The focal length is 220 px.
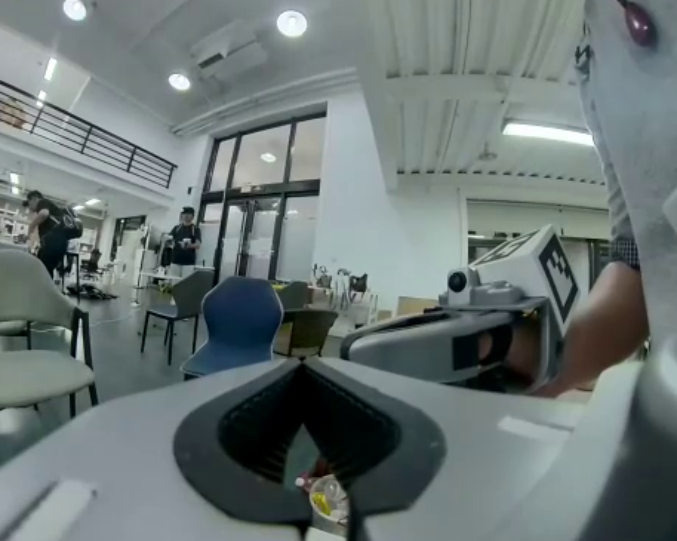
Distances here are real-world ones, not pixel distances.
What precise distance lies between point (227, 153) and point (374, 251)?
4.575 metres

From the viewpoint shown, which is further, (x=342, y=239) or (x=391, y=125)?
(x=342, y=239)

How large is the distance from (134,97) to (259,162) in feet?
12.426

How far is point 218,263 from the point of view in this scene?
15.538ft

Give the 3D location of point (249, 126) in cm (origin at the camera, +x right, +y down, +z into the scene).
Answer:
(-209.7, -354.8, 454.0)

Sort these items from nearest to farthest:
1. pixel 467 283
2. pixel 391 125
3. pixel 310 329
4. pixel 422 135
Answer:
pixel 467 283 < pixel 310 329 < pixel 391 125 < pixel 422 135

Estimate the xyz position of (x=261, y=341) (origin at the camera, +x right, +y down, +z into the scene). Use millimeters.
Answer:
(-414, 400, 1162)

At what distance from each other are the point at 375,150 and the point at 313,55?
7.744 feet

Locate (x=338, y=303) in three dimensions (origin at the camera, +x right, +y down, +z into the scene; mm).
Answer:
(4, 428, 2934)

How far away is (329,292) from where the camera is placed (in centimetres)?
291.4

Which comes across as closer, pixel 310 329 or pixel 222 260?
pixel 310 329

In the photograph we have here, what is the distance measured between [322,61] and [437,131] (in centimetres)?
316.2

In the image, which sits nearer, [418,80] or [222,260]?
[418,80]

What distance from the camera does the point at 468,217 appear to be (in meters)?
3.322

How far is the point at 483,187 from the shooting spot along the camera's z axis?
3.165 metres

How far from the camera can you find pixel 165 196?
4.631 meters

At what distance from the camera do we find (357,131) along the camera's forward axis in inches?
142.07

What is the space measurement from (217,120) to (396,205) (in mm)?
4907

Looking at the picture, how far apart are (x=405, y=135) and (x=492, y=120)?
98.2 centimetres

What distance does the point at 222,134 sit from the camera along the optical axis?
475.9 centimetres

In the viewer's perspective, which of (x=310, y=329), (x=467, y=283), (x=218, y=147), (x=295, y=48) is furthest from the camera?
(x=218, y=147)

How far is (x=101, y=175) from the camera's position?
2930mm

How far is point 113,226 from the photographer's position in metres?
4.855
